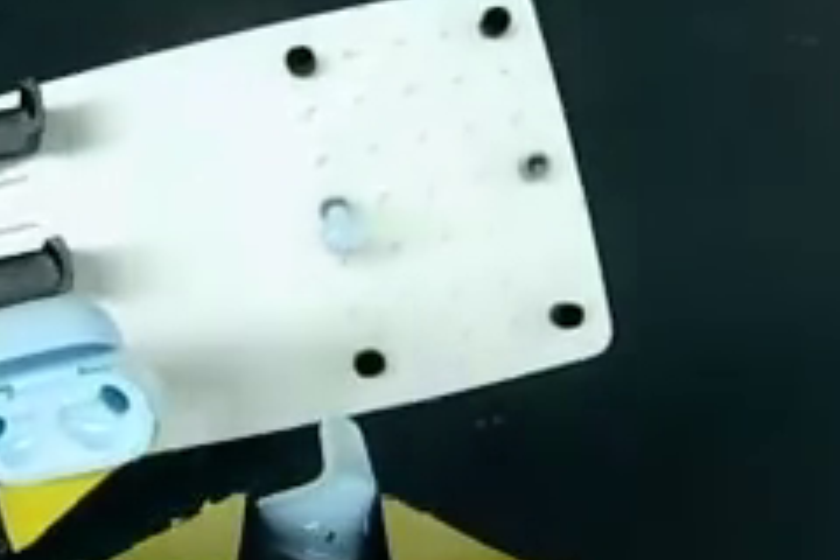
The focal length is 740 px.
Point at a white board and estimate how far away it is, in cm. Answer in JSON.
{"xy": [187, 169], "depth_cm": 29.0}
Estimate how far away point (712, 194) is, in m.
0.29
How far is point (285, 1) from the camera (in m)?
0.30
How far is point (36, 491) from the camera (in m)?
0.17
